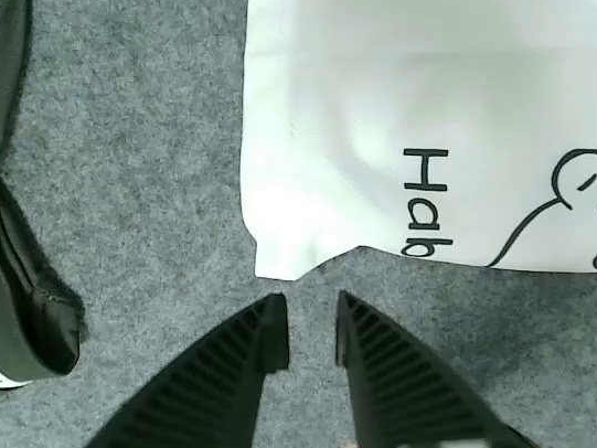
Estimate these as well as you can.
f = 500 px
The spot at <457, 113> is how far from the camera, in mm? Roughly 198 mm
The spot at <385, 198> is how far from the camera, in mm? Roughly 210 mm
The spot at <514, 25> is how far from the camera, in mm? Roughly 187 mm
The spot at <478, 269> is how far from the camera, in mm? Roughly 222 mm
